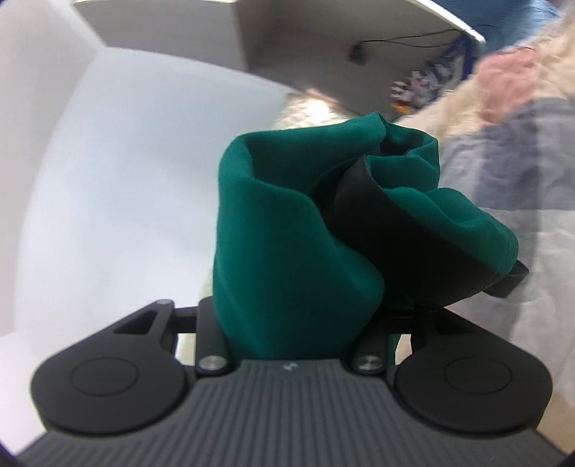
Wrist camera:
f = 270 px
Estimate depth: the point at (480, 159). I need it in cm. 39.0
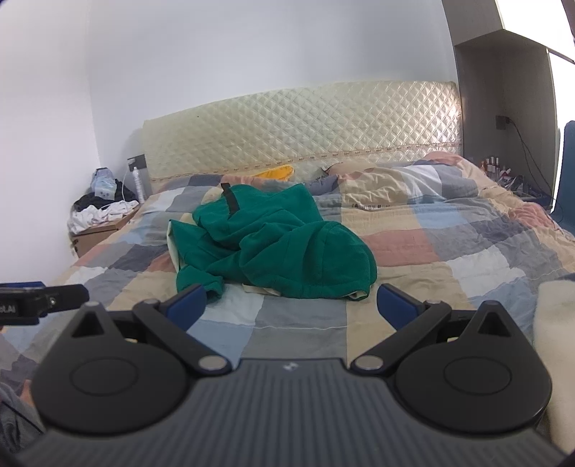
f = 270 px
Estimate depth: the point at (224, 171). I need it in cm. 132.9
